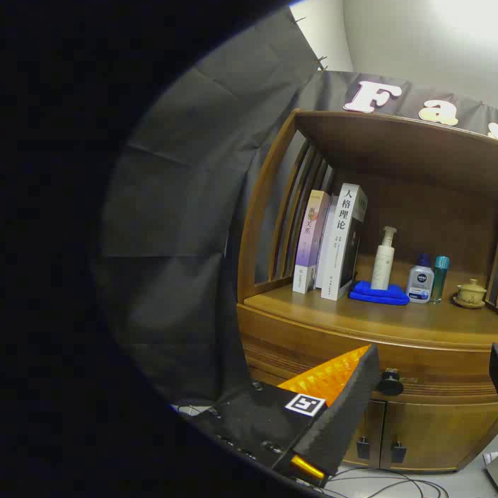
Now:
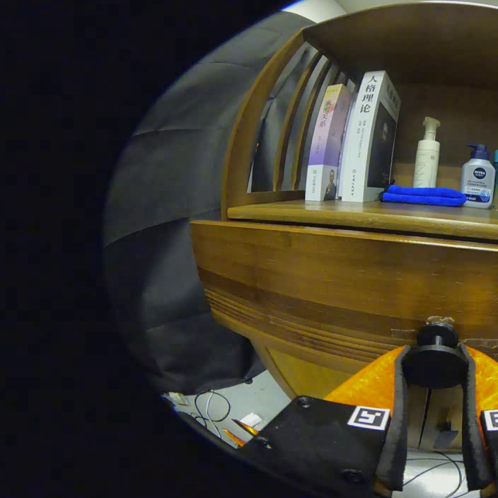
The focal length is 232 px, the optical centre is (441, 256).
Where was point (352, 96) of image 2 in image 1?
[330, 202]
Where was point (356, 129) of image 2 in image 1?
[333, 243]
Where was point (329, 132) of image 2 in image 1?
[313, 239]
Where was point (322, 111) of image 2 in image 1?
[307, 216]
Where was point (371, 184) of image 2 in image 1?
[342, 283]
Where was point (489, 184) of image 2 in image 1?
[428, 286]
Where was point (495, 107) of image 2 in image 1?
[444, 208]
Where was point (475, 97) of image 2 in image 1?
[430, 197]
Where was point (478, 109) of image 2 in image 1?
[430, 210]
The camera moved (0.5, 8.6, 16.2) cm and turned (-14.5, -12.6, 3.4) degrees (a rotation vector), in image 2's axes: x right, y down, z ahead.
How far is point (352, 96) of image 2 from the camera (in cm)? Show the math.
Same point in image 1: (330, 202)
Lens distortion: too large to triangulate
Depth ≈ 30.4 cm
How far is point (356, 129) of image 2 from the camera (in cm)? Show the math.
Same point in image 1: (333, 243)
Lens distortion: too large to triangulate
Depth ≈ 28.1 cm
